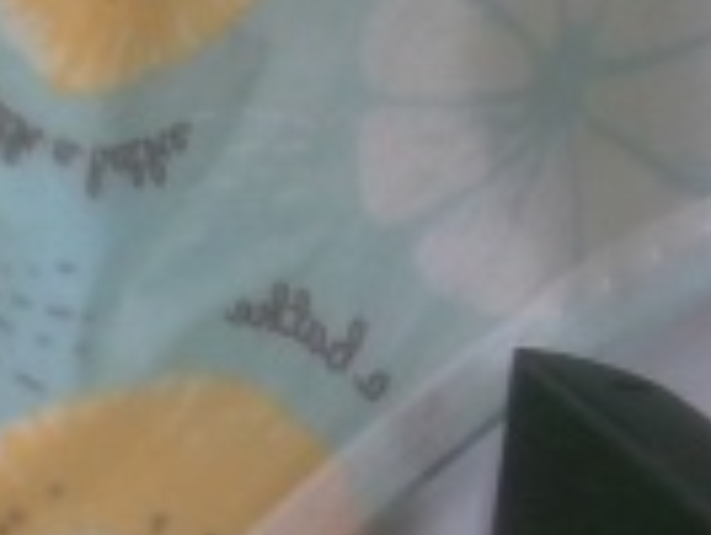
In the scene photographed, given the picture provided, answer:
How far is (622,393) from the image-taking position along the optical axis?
0.09 metres

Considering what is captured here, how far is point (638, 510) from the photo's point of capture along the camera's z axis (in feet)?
0.27

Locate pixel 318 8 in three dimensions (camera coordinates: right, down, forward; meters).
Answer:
(-0.004, -0.026, 0.122)

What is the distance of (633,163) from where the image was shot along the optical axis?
116 mm

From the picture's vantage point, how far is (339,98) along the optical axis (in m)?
0.12

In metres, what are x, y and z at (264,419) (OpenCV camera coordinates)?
(-0.009, 0.014, 0.109)

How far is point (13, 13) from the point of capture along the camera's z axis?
0.13m

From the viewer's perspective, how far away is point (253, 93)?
0.12 metres

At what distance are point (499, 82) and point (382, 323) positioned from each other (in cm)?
2.5

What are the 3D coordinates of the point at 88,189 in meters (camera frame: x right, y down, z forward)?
(-0.028, -0.008, 0.120)

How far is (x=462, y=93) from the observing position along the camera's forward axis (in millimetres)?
119

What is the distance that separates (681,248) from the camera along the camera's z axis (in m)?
0.11

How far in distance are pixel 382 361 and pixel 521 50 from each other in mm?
32

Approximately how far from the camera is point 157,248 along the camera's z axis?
0.12 m
